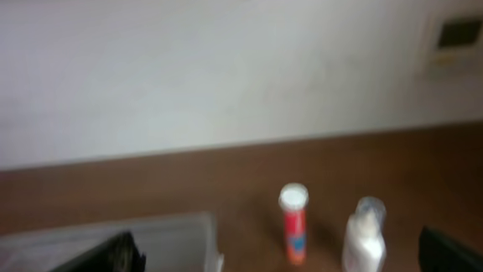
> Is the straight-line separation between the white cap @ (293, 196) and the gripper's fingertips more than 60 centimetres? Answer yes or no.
no
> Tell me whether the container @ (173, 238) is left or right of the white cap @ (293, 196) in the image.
left
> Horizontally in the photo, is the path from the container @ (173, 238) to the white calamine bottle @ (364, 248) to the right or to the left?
right
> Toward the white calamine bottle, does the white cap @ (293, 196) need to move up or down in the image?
down
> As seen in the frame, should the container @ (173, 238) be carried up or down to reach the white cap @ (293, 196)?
up
